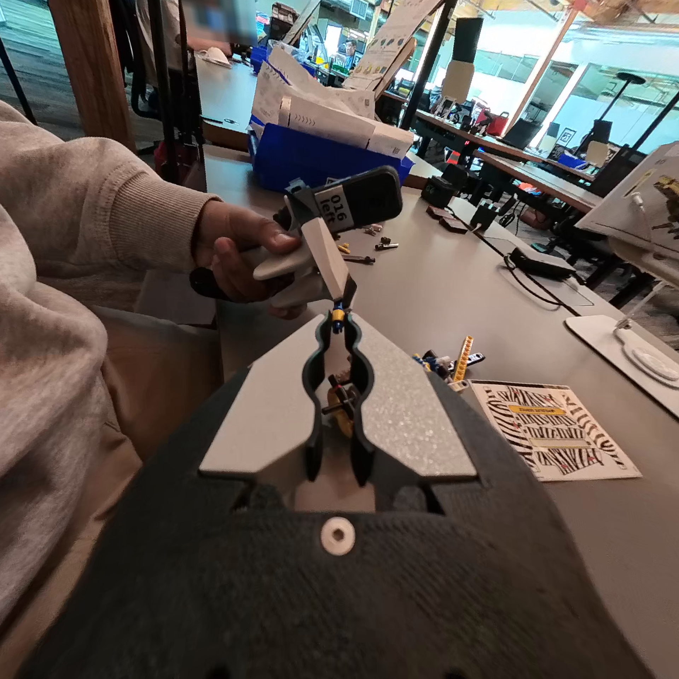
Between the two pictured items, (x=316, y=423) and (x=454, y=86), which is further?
(x=454, y=86)

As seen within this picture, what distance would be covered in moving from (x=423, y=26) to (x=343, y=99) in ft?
21.331

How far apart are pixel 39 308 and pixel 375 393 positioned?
0.589 ft

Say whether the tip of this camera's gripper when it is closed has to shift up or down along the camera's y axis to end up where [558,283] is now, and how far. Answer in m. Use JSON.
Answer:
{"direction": "up", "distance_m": 0.104}

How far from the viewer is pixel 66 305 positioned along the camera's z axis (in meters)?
0.186

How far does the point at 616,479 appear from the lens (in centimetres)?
26.3

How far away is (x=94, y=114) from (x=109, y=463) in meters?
1.912

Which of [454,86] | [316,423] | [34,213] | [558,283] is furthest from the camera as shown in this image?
[454,86]

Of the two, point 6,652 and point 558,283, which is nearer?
point 6,652

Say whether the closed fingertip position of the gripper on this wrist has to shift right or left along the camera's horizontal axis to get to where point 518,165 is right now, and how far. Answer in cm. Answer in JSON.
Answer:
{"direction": "right", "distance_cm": 133.4}

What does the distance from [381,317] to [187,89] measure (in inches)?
69.68

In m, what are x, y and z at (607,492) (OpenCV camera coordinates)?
(0.235, 0.134, 0.250)

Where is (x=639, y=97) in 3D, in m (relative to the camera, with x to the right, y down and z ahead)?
(4.745, -3.838, 4.510)

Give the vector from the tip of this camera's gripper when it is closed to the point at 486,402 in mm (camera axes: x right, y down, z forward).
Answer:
(149, 79, 135)

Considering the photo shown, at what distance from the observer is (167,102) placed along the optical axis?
657mm

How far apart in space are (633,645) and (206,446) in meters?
0.285

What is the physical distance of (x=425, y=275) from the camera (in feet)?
1.486

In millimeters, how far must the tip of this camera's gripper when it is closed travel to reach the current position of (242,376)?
74

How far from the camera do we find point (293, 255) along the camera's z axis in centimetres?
18.9

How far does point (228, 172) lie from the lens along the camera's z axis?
528 millimetres

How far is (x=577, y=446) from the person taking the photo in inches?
11.07

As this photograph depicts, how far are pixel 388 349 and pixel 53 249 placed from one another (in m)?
0.334

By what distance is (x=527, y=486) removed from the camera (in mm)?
62

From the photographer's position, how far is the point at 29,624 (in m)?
0.125

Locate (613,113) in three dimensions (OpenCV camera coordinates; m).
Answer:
(4.519, -3.730, 4.706)

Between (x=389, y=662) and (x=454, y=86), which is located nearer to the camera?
(x=389, y=662)

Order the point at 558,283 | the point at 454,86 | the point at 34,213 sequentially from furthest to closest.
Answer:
the point at 454,86, the point at 558,283, the point at 34,213
